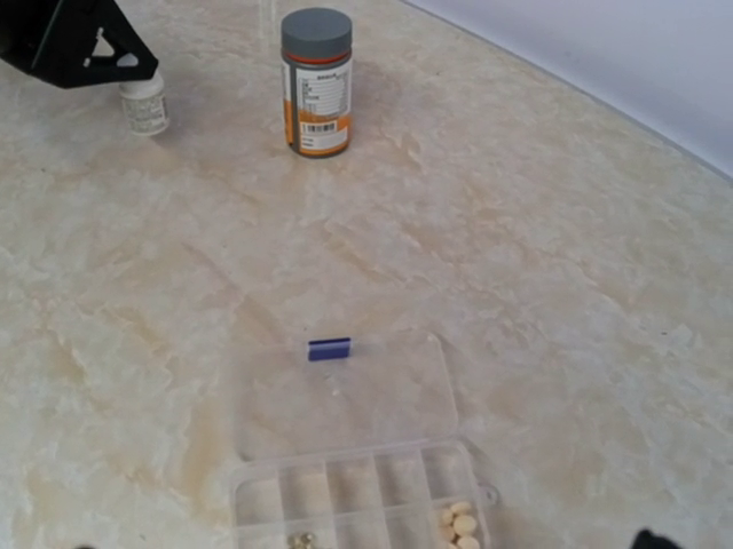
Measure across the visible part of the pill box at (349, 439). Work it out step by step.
Real size ≈ 12.6 cm
Edge pixels: (237, 441), (460, 439)
Size in pixels = √((460 − 237)² + (441 − 439)²) = 223 px
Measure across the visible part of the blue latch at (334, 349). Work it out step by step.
Real size ≈ 2.4 cm
Edge pixels: (309, 351), (350, 348)
Size in pixels = √((350 − 309)² + (351 − 348)²) = 41 px
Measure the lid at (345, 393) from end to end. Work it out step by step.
Real size ≈ 12.8 cm
Edge pixels: (233, 407), (448, 382)
Size in pixels = √((448 − 233)² + (407 − 382)²) = 216 px
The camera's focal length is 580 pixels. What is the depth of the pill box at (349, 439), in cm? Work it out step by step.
Depth = focal length × real size ÷ size in pixels = 580 × 12.6 ÷ 223 = 32.8 cm
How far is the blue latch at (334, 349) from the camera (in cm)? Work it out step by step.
Depth = focal length × real size ÷ size in pixels = 580 × 2.4 ÷ 41 = 34.0 cm
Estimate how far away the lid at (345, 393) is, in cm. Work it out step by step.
Depth = focal length × real size ÷ size in pixels = 580 × 12.8 ÷ 216 = 34.4 cm
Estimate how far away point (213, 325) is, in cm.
36.3
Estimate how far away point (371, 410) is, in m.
0.33
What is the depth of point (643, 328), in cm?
38.0
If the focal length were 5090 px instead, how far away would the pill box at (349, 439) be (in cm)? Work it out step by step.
Depth = focal length × real size ÷ size in pixels = 5090 × 12.6 ÷ 223 = 287.6 cm
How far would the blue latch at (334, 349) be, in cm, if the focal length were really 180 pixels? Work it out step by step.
Depth = focal length × real size ÷ size in pixels = 180 × 2.4 ÷ 41 = 10.5 cm
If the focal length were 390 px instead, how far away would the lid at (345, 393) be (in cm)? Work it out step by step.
Depth = focal length × real size ÷ size in pixels = 390 × 12.8 ÷ 216 = 23.1 cm
